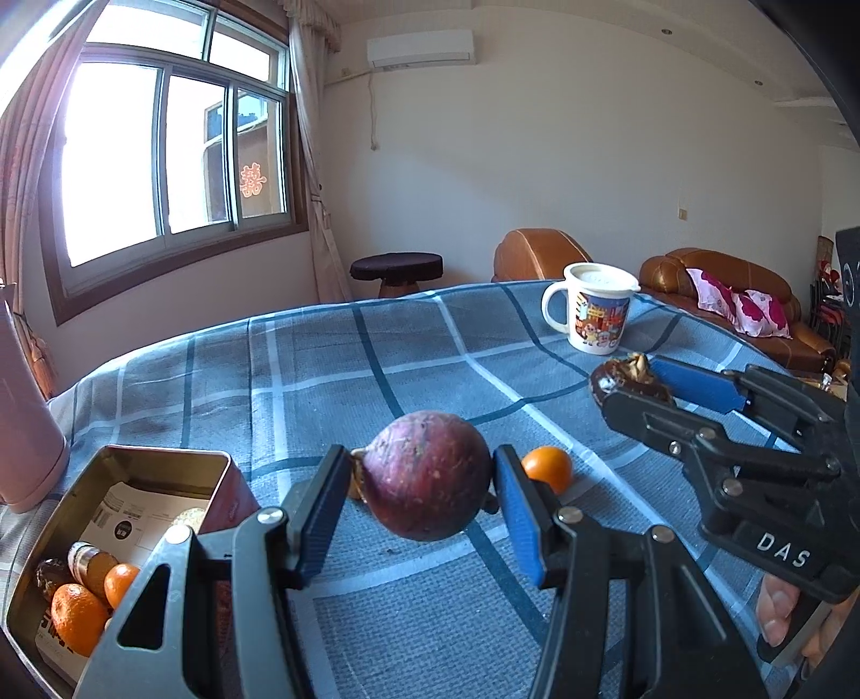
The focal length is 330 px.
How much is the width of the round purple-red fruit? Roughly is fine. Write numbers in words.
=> forty-eight millimetres
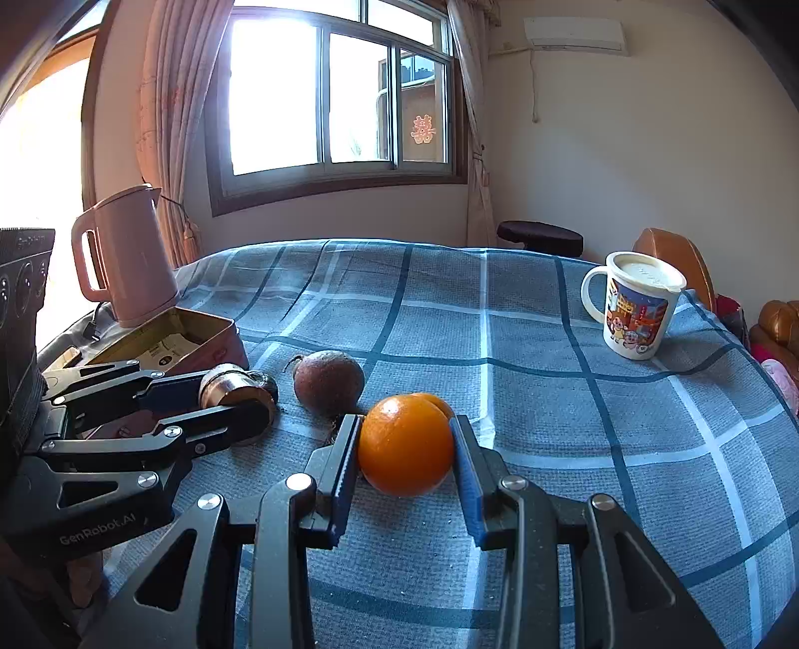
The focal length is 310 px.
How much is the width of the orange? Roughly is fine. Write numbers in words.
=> thirty-three millimetres
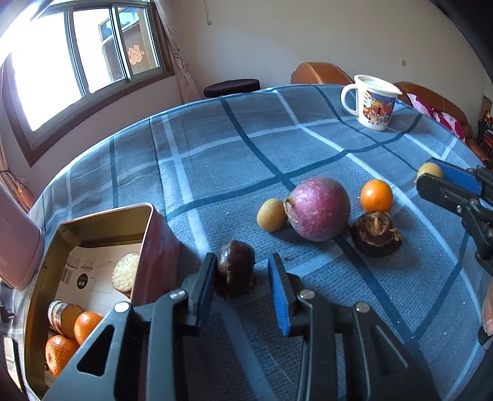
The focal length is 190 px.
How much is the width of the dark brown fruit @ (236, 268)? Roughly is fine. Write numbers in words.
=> twenty-one millimetres
